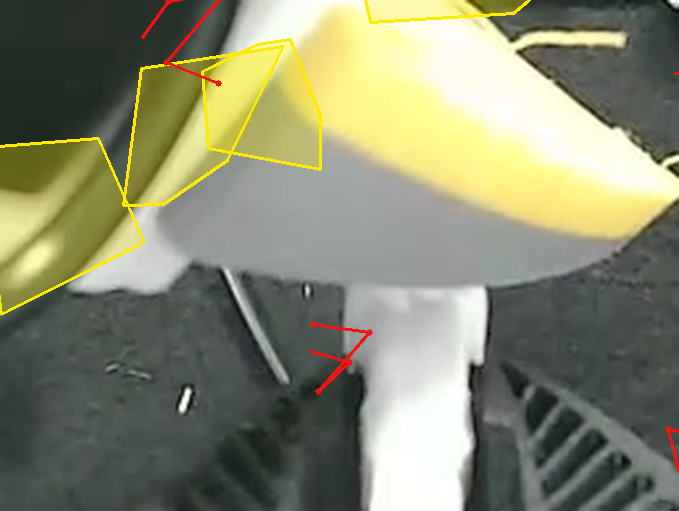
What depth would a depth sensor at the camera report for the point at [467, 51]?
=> about 4.0 inches
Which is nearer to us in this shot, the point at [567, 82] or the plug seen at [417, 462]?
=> the plug seen at [417, 462]
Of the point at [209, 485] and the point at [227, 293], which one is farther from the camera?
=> the point at [227, 293]
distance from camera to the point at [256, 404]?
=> about 8.0 inches
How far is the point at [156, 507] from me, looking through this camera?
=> about 4.2 inches
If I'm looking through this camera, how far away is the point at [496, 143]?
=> about 4.0 inches
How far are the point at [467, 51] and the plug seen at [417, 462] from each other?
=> about 1.7 inches
